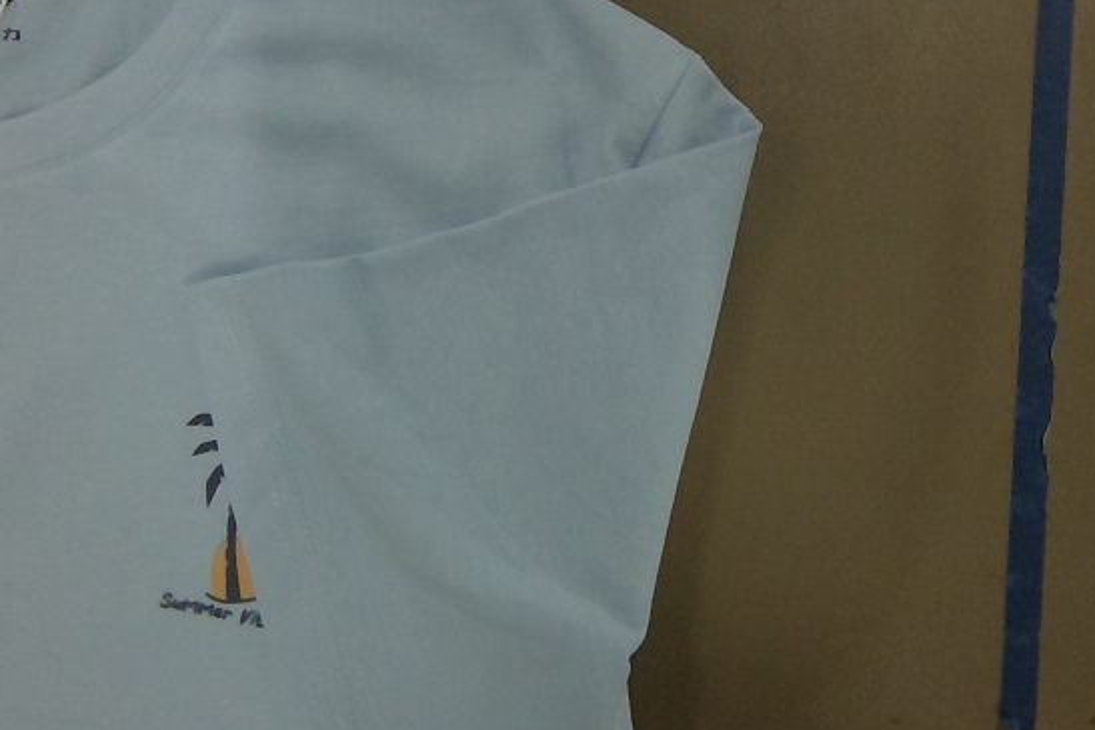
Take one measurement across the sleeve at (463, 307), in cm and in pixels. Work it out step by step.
Real size ≈ 13.6 cm
Edges: (276, 265), (705, 363)
Size in pixels = √((705 - 276)² + (363 - 265)²) = 440 px
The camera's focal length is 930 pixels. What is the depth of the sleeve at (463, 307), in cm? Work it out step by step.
Depth = focal length · real size / size in pixels = 930 · 13.6 / 440 = 28.7 cm
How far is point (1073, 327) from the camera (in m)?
0.27
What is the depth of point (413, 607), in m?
0.28
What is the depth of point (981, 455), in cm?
26.7
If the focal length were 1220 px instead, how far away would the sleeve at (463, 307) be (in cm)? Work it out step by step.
Depth = focal length · real size / size in pixels = 1220 · 13.6 / 440 = 37.7 cm
